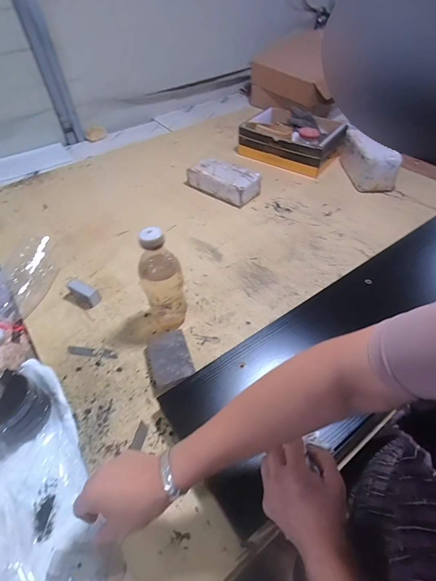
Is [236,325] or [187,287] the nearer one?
[236,325]

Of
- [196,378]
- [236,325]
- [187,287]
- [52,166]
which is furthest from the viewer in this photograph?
[52,166]

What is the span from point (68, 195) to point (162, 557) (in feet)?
3.189

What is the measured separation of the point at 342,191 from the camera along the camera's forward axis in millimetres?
971

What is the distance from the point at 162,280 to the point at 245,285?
0.228 metres

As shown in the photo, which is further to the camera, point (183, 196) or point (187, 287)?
point (183, 196)

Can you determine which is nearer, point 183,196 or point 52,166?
point 183,196

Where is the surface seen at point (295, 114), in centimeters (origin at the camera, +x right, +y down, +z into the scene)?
(30.0, -68.0, 121.0)

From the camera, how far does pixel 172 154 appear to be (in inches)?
47.78

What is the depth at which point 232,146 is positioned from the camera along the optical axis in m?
1.212

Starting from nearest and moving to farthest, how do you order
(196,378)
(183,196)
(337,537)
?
(337,537) → (196,378) → (183,196)

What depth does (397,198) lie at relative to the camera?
3.074 feet

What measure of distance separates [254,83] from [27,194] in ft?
4.265

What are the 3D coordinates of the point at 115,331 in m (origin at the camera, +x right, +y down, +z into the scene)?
(-0.206, 0.082, 0.632)

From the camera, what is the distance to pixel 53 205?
0.969 meters

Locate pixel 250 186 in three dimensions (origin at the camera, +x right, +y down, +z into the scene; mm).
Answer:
(96, -304, 914)

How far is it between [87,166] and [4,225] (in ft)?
1.211

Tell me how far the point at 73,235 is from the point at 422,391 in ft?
2.826

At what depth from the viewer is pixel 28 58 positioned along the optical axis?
1.089m

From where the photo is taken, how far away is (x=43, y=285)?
28.15 inches

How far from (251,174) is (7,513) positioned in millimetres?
908

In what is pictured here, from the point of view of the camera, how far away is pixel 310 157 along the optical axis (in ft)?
3.347

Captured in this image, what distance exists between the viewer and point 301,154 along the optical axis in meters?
1.024
